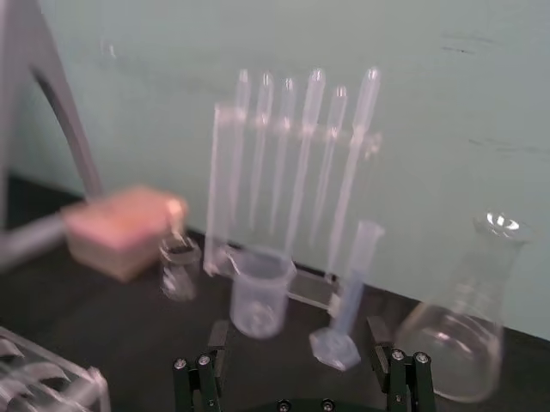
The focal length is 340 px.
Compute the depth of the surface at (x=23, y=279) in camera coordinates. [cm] about 34.7 cm
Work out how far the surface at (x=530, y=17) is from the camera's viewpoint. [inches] about 17.9 in
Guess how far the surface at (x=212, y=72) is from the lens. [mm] about 656 mm
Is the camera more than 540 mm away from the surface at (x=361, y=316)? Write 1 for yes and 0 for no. 0
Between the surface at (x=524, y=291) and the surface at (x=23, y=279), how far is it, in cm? about 72.7 cm
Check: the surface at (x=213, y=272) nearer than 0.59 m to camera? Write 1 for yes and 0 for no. 1
